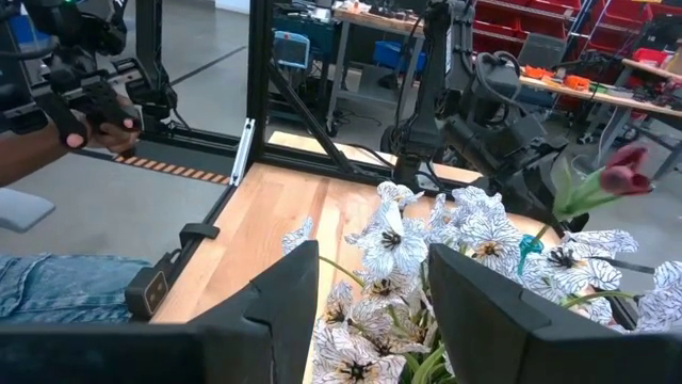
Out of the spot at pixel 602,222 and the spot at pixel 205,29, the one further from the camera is the spot at pixel 205,29.
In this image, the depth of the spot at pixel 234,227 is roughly 0.62 m.
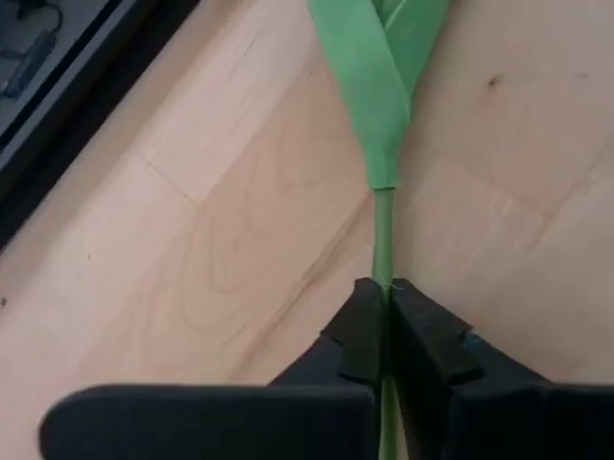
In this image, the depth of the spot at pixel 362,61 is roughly 0.12 m.
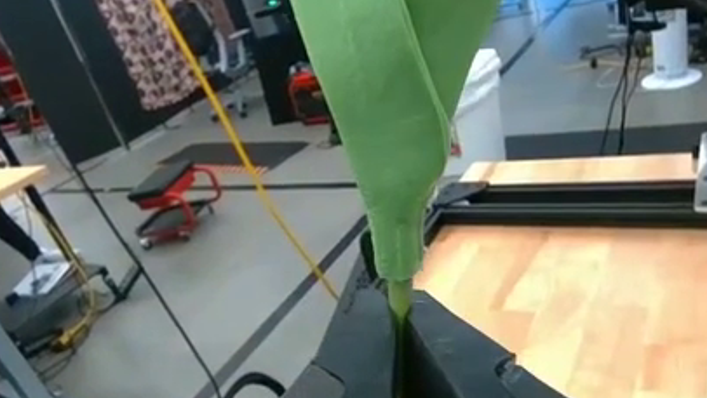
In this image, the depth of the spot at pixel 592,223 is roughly 0.63 m.
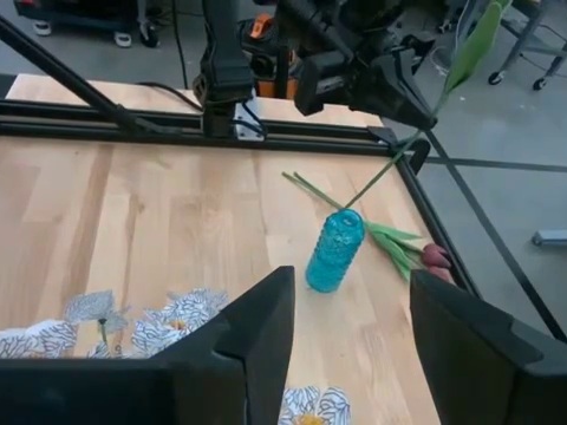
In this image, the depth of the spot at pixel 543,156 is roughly 2.66 m.
